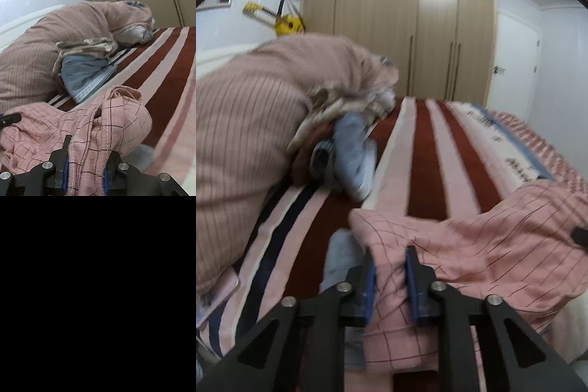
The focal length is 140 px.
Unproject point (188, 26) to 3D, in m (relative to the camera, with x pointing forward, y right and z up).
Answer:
(1.346, 1.214, 0.942)

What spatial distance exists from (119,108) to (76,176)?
0.058 m

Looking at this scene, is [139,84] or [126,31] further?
[126,31]

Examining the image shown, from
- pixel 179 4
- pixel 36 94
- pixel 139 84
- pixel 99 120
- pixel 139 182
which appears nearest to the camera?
pixel 139 182

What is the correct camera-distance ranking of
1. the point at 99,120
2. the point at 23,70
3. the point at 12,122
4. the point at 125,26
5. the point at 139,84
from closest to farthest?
the point at 99,120
the point at 12,122
the point at 139,84
the point at 23,70
the point at 125,26

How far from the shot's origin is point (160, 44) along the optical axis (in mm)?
692

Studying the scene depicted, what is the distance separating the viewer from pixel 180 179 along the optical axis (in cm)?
15.0

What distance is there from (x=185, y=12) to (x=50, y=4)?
1737 mm

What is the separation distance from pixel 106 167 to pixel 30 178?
0.152 ft

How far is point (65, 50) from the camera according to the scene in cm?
43.3

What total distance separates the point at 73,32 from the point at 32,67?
0.246m

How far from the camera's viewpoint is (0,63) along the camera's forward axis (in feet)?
1.479

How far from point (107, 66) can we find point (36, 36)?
1.111 feet

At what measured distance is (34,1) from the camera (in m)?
1.243

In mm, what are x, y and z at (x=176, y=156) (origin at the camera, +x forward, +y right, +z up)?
(183, 130, -92)

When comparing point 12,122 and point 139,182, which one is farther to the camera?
point 12,122

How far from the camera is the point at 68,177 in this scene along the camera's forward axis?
0.073 metres

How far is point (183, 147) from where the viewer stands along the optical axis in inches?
7.51

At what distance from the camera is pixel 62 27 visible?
0.544 metres

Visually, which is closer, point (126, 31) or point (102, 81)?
point (102, 81)

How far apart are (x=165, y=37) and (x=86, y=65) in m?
0.659

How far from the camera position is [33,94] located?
50.1 centimetres

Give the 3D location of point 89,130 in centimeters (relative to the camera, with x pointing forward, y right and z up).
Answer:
(9.4, -0.6, -2.3)
